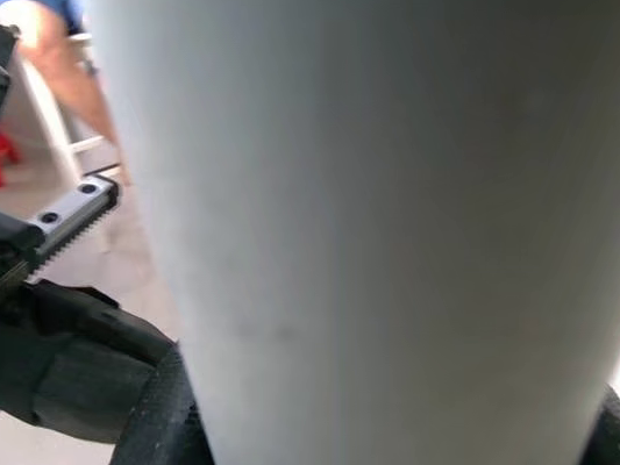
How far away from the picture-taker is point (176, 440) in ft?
0.209

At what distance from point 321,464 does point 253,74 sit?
0.049m

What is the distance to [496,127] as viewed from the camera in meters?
0.041

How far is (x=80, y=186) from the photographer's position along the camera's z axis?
183 mm

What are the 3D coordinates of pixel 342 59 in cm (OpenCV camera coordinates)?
(0.3, -1.4, 3.9)

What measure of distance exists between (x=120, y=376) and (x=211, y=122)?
0.467ft

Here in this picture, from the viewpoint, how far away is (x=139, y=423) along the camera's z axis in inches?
2.59

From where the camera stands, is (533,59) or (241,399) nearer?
(533,59)

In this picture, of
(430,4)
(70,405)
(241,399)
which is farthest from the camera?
(70,405)

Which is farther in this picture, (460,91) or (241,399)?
(241,399)

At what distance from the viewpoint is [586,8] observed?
0.124 feet

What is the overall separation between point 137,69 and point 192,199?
14 mm

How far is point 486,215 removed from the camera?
0.147 feet

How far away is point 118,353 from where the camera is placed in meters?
0.167

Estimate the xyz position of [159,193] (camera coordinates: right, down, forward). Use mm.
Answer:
(-16, -4, 52)

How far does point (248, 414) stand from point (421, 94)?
0.044 meters

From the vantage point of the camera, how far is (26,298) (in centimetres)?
16.2

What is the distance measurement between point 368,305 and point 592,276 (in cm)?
2.3

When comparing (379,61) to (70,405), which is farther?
(70,405)

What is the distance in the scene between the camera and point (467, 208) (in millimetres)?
44

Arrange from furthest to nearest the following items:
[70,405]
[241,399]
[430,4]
[70,405]
[241,399]
[430,4]

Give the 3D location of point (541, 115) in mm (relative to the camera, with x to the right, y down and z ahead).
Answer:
(20, -10, 41)
